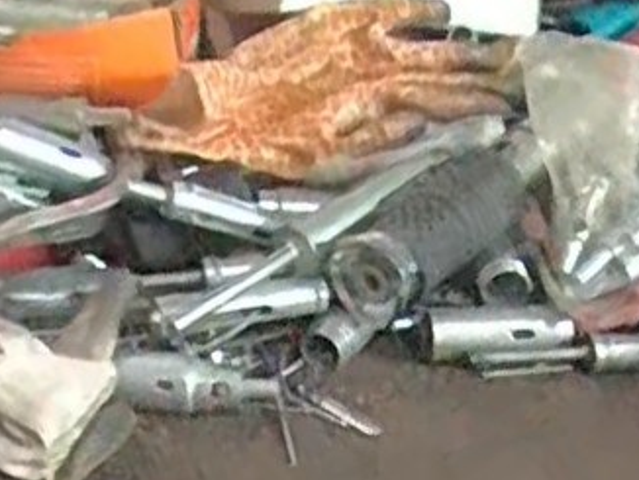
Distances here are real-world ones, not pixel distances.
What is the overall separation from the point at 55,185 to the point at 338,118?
0.145 m

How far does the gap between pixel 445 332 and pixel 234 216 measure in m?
0.112

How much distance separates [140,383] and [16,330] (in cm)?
5.4

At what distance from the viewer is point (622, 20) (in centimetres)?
70.8

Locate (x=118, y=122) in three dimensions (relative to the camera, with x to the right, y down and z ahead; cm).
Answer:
(-9.5, -5.6, 55.5)

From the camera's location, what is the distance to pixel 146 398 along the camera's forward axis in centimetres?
48.6

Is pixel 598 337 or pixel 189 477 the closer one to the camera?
pixel 189 477

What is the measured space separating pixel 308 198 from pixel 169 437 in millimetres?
153

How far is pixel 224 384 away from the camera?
0.494 meters

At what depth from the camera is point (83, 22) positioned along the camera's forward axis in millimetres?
566

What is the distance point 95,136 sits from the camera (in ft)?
1.843

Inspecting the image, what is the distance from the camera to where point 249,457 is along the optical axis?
1.589 ft

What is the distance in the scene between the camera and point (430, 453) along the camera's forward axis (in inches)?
19.38

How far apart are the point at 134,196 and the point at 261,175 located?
80mm

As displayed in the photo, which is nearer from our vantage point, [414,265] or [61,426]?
[61,426]

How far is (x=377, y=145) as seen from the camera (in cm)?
58.7

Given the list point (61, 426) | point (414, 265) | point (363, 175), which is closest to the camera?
point (61, 426)

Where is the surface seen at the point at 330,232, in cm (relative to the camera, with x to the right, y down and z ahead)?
(0.5, -0.4, 53.3)

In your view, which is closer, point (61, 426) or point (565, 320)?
point (61, 426)

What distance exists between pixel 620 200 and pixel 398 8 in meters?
0.162

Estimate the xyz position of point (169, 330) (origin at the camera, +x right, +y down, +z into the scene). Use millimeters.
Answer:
(-62, 37, 485)

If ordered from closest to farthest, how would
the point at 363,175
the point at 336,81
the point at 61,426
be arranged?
the point at 61,426, the point at 363,175, the point at 336,81

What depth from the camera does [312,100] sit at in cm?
61.4
